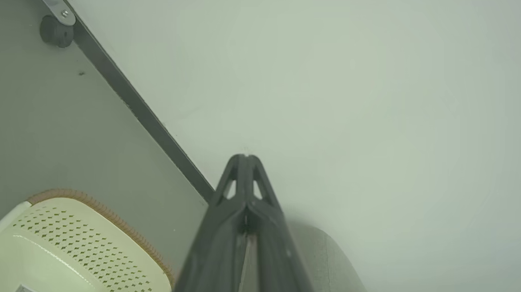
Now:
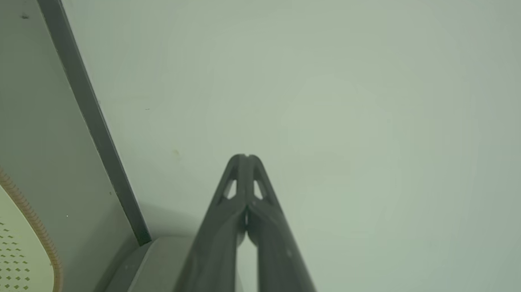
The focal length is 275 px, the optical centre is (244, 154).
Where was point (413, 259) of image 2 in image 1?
out of view
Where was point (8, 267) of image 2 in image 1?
[132, 283]
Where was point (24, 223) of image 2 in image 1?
[131, 243]
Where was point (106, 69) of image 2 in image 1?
[158, 91]
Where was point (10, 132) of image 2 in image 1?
[101, 172]
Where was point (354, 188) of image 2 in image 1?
[446, 124]
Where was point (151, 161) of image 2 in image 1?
[224, 161]
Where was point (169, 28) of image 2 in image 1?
[197, 32]
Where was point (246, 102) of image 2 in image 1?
[294, 74]
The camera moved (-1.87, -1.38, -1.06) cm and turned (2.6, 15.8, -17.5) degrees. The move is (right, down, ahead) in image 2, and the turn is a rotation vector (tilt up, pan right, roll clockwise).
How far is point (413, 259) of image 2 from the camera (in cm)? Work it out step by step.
Same point in image 1: out of view, so can't triangulate
Depth by eye: about 78.3 cm
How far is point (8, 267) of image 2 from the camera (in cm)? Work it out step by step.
Same point in image 1: (132, 283)
Lens distortion: too large to triangulate
Depth by eye: about 40.5 cm
